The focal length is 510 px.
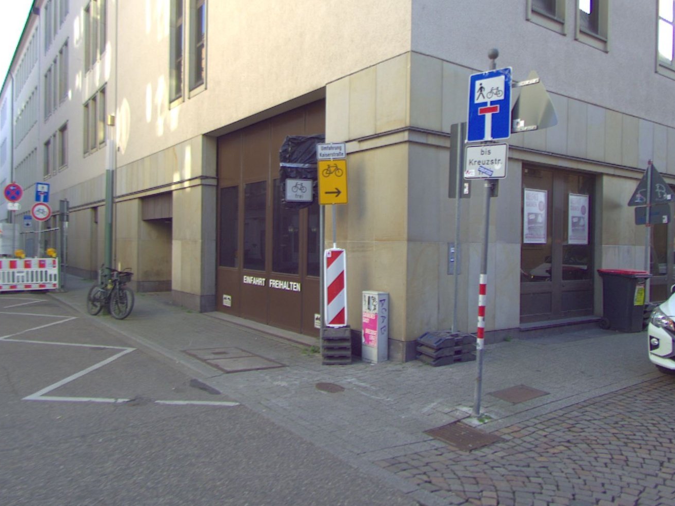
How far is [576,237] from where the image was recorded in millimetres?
9282

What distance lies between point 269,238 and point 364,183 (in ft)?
11.5

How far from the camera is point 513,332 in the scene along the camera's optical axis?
8.05 meters

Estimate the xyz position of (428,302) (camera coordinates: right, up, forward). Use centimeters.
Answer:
(122, -65, 700)

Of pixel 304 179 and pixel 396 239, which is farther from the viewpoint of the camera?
pixel 304 179

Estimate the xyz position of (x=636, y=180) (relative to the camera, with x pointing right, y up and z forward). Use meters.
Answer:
(5.80, 1.36, 10.14)

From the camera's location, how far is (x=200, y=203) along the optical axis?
1200 centimetres

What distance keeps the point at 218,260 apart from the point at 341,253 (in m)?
5.81

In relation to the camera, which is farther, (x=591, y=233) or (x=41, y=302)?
(x=41, y=302)

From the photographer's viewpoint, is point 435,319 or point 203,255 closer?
point 435,319

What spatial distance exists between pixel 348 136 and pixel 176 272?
7381 mm

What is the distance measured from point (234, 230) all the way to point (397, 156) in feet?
20.9

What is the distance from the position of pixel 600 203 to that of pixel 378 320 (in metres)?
5.38

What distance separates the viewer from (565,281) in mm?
9098

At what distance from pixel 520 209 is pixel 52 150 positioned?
27793 millimetres

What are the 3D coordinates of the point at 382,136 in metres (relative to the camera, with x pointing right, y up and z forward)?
(0.61, 1.56, 7.07)

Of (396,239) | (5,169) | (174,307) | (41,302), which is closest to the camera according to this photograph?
(396,239)

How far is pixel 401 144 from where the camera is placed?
6.85m

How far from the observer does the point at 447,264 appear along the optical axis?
7.19 m

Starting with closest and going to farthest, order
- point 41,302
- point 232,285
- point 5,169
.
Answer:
point 232,285, point 41,302, point 5,169

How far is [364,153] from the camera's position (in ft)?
24.4

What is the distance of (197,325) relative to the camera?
32.9 ft

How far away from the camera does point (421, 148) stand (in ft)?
22.5
